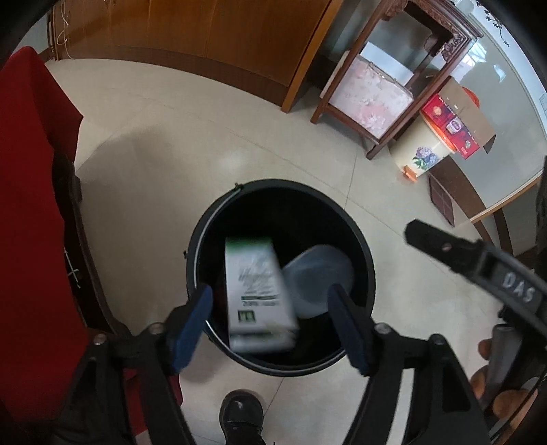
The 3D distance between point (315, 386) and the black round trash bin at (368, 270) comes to 13.7 inches.
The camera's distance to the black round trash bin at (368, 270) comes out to 10.5 inches.
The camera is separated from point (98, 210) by 16.1 inches.
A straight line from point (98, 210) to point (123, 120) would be 14.4 inches long.
